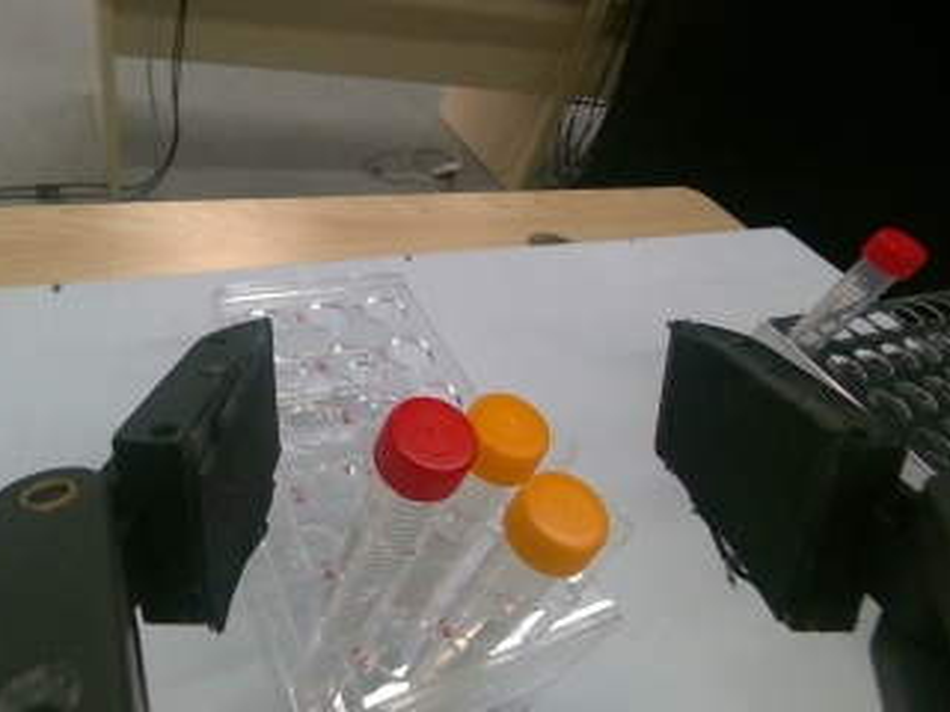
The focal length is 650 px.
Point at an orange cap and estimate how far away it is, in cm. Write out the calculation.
Pixel: (553, 511)
Endpoints: (522, 490), (591, 560)
Size in the image = sqrt((591 - 522)**2 + (560 - 490)**2) = 98 px
Physical size ~ 2.0 cm
Distance = focal length * physical size / size in the image = 650 * 2.0 / 98 = 13.3 cm
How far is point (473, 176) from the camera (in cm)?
209.3
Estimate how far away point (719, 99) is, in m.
1.269
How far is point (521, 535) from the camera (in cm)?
13.8
